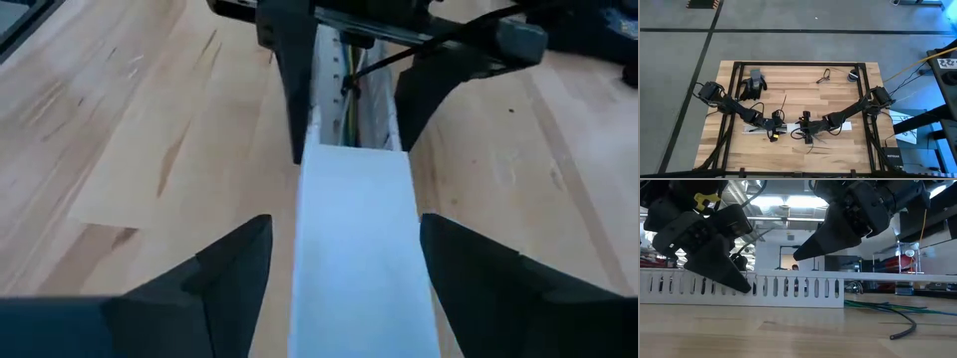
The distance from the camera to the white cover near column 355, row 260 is 5 in.
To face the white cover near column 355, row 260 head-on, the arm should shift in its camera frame down.
